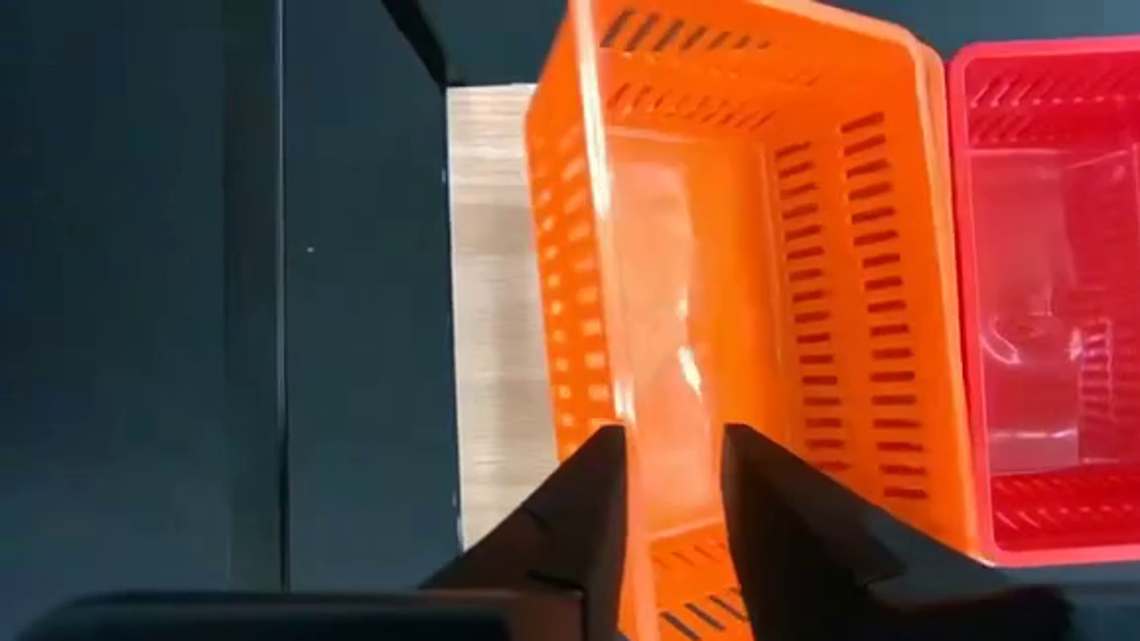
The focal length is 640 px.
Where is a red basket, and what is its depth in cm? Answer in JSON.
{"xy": [1075, 296], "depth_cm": 26.3}
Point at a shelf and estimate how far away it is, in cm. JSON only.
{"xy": [486, 314], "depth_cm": 25.5}
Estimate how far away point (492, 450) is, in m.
0.25
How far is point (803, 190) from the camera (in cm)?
23.1
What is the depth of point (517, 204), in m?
0.26
